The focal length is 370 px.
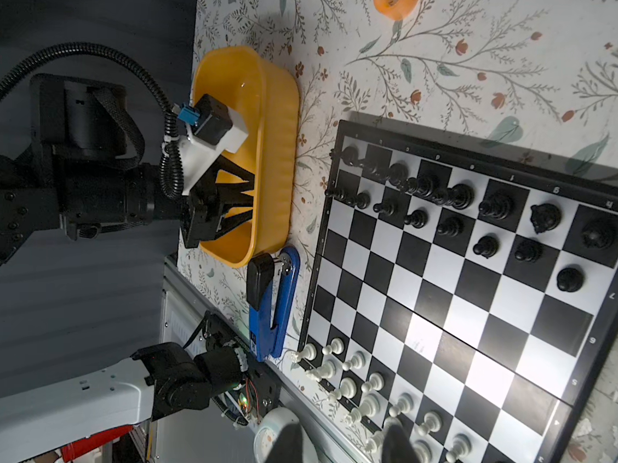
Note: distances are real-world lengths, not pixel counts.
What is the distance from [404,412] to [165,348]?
1.148ft

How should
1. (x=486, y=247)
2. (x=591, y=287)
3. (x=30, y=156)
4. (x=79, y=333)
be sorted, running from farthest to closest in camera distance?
1. (x=79, y=333)
2. (x=30, y=156)
3. (x=486, y=247)
4. (x=591, y=287)

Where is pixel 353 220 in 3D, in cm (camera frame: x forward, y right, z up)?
(38.3, 4.8, 1.1)

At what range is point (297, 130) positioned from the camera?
0.463 m

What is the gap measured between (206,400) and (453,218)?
1.356 feet

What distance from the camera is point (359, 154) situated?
369 mm

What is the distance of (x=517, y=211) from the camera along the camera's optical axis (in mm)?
260

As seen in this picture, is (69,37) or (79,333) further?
(79,333)

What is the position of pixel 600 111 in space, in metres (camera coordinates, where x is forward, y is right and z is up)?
(0.231, 0.197, 0.076)

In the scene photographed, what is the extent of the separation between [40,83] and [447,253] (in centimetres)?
36.6

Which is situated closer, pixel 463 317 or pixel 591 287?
pixel 591 287

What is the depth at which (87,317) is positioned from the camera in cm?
74.5

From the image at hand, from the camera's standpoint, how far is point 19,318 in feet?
2.212

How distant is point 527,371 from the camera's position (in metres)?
0.261

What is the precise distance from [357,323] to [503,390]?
153 mm

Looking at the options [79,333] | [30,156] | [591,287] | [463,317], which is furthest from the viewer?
[79,333]

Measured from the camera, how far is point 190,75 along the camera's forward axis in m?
0.713

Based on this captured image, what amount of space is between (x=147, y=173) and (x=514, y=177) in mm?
343

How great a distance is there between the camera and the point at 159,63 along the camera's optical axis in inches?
26.65

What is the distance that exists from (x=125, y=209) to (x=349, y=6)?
0.301m

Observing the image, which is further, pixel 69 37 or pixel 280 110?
pixel 69 37

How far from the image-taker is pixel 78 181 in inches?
14.28

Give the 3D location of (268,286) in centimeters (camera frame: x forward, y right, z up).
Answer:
(46.4, -4.8, -6.4)
